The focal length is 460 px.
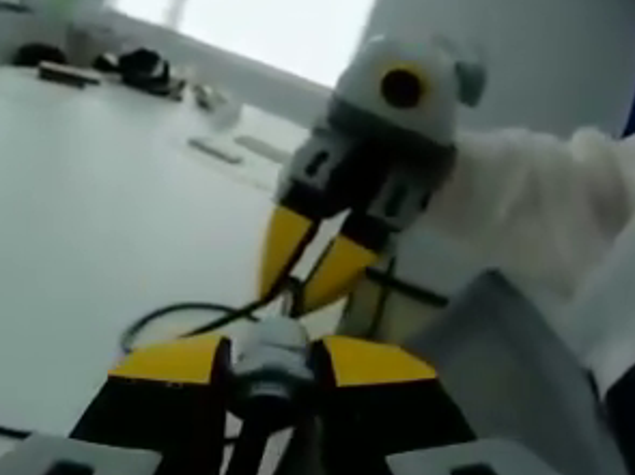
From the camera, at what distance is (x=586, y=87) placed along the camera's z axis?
82.04 inches

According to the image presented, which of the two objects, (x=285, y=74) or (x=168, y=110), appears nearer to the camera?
(x=168, y=110)

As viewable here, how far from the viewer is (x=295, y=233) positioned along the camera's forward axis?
0.225 m

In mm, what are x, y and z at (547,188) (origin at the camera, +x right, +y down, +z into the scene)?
(188, -31, 338)

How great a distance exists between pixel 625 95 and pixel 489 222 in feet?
7.956

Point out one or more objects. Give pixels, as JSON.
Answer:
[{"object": "cable gland", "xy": [267, 347]}]

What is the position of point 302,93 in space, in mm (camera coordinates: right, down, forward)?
(-78, -788, 2412)

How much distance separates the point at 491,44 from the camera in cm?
212.2

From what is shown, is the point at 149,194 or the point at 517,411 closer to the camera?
the point at 517,411

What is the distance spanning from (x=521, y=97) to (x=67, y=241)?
90.04 inches

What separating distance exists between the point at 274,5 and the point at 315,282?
2.438 metres

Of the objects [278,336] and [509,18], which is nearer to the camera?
[278,336]

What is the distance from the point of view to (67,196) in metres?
0.644

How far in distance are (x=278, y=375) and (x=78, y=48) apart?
6.660 feet

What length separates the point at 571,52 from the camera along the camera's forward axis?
2046 millimetres

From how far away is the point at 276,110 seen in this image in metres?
2.470

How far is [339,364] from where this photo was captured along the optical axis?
0.099m

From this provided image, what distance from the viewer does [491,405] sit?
11.52 inches
